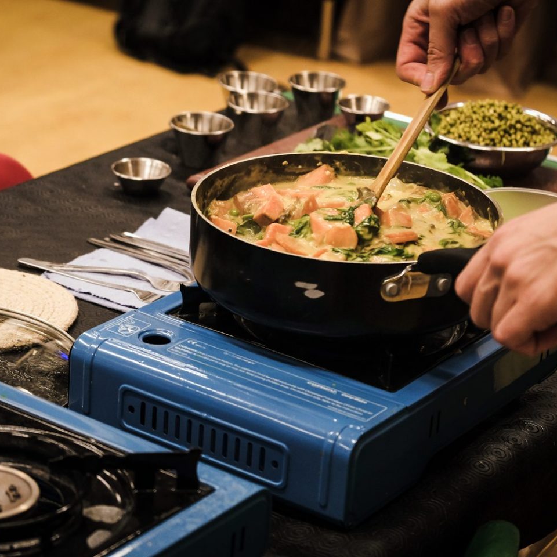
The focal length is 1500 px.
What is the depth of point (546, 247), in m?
1.06
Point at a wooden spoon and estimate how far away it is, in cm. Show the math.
Pixel: (410, 134)
Edges: (376, 201), (458, 59)
Apparent size = sqrt((458 - 376)^2 + (201 - 59)^2) = 164 px
True size: about 14.4 cm
Depth = focal length * true size / apparent size = 1500 * 14.4 / 164 = 131.7 cm
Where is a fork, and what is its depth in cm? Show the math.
Pixel: (110, 271)
Edges: (20, 259), (180, 284)
Apparent size = sqrt((180 - 20)^2 + (284 - 259)^2) = 162 px
True size: about 16.5 cm
Depth = focal length * true size / apparent size = 1500 * 16.5 / 162 = 152.8 cm
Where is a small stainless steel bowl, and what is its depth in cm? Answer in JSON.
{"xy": [509, 154], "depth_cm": 177.3}
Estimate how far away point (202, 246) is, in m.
1.23
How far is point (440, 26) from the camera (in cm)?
146.2
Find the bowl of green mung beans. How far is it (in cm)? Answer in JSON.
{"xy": [498, 136], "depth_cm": 179.2}
